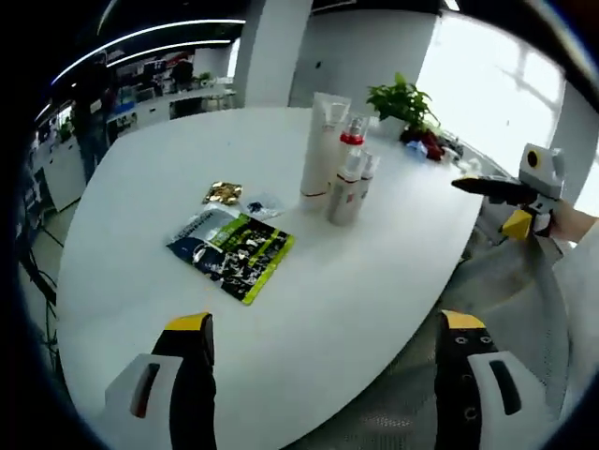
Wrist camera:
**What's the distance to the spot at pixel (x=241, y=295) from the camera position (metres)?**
It's roughly 0.197 metres from the lens.

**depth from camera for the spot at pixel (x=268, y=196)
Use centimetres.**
Depth: 33.6 centimetres.

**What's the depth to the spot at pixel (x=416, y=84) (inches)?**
That's 64.1 inches.

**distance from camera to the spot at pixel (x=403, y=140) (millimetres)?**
That's 963 millimetres.

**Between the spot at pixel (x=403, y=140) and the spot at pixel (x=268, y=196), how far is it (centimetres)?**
About 96.0 centimetres apart.

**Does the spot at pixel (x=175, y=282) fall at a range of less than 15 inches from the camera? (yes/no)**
yes

